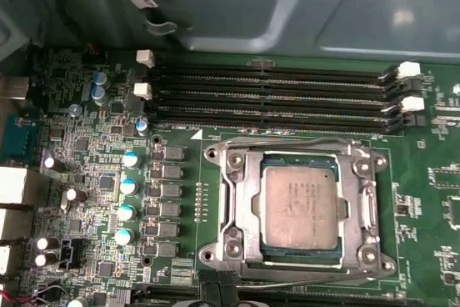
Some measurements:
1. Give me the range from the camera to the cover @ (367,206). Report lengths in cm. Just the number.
17.3
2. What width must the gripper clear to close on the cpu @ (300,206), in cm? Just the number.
4.1
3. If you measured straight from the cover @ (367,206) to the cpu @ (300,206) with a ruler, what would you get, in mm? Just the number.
36
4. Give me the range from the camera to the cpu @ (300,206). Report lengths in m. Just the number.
0.172
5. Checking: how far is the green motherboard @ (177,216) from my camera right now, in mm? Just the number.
174
